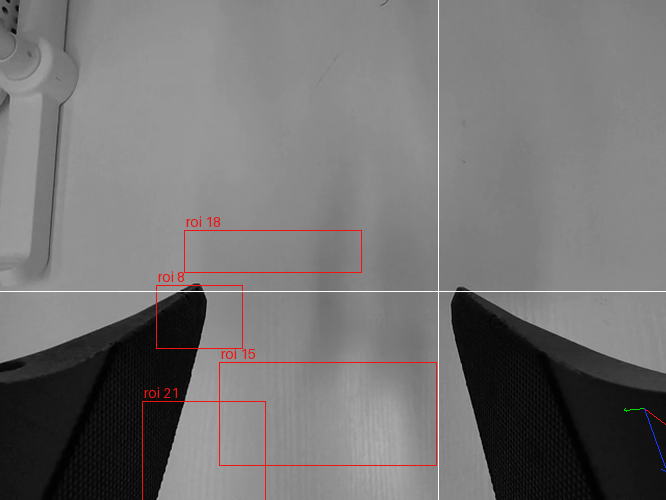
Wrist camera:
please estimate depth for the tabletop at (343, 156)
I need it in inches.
11.6 inches
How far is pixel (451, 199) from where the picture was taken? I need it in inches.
10.9 inches
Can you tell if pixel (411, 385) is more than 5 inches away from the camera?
yep
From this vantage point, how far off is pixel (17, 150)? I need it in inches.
13.0 inches
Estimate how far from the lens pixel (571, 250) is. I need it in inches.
10.1 inches
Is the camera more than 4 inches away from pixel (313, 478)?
yep
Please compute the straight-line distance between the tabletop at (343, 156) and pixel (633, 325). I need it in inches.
8.4 inches
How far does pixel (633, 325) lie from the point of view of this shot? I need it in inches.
9.5 inches
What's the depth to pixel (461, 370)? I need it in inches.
10.1 inches
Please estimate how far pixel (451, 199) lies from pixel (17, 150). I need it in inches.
13.7 inches
